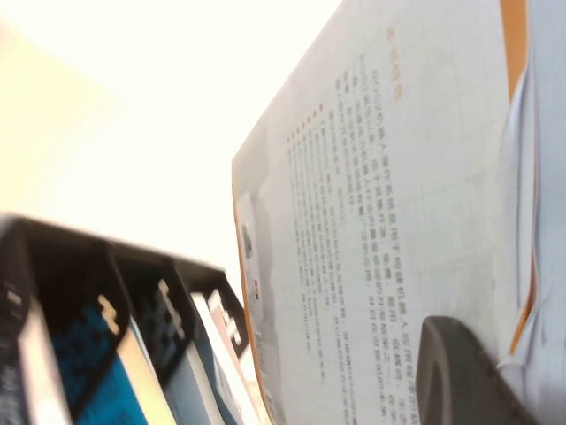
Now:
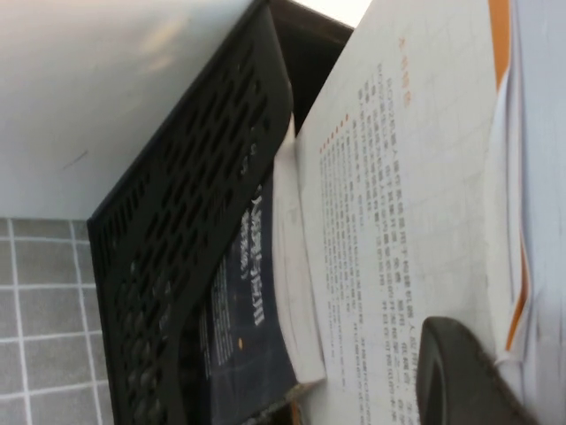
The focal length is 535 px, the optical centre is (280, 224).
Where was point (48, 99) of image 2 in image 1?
out of view
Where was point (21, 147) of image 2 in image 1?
out of view
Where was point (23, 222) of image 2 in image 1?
out of view
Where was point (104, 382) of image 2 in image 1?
out of view
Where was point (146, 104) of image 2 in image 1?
out of view
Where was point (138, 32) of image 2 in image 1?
out of view
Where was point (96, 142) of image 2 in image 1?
out of view
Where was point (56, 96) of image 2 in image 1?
out of view
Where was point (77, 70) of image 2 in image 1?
out of view
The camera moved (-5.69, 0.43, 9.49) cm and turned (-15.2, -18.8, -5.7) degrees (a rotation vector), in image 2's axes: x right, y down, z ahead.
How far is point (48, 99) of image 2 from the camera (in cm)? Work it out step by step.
In image 1: out of view, so can't triangulate
Depth ≈ 37.1 cm
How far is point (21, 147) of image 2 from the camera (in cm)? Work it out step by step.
In image 1: out of view, so can't triangulate
Depth ≈ 40.6 cm
